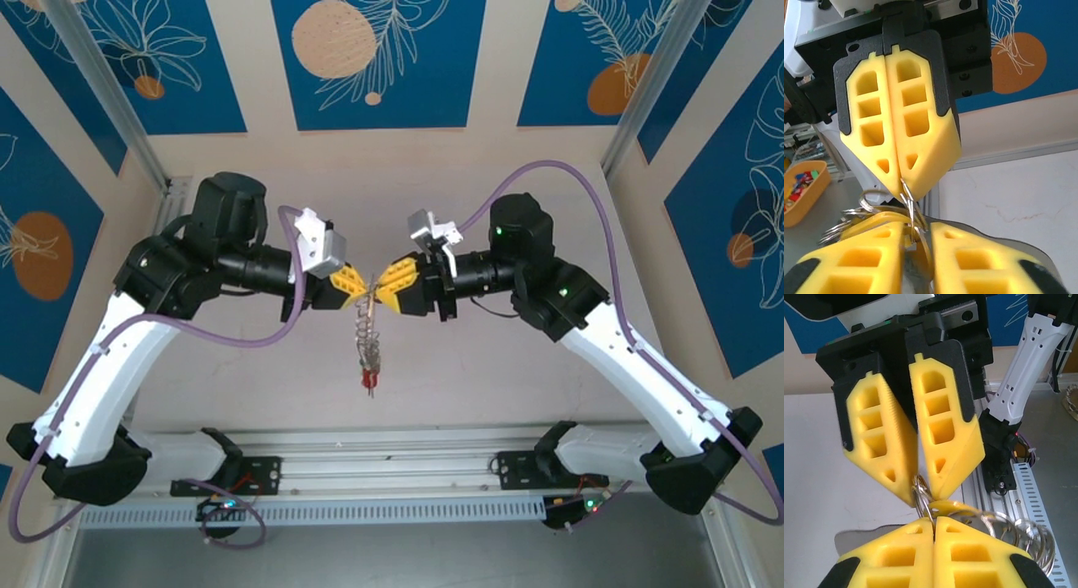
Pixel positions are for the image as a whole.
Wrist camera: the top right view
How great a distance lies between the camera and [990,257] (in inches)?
2.77

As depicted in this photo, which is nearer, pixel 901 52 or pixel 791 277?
pixel 791 277

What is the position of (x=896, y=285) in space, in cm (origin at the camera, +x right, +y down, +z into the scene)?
(-0.9, 3.6, 6.2)

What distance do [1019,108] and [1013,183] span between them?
233 millimetres

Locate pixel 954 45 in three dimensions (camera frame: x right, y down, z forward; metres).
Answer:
(0.013, -0.055, 0.131)

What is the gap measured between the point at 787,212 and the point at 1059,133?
84.4 cm

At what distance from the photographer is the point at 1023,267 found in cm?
6.2

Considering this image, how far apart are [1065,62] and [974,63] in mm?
630

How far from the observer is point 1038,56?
640 millimetres

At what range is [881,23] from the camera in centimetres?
11.3

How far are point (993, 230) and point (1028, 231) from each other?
0.07 metres

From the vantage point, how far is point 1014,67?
0.65 meters

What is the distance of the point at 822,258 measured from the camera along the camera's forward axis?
6.2cm

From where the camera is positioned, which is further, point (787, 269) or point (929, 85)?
point (787, 269)

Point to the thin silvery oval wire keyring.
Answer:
[909, 202]

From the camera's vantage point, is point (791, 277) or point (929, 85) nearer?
point (791, 277)

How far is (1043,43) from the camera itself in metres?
0.62

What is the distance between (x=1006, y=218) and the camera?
21.79 inches
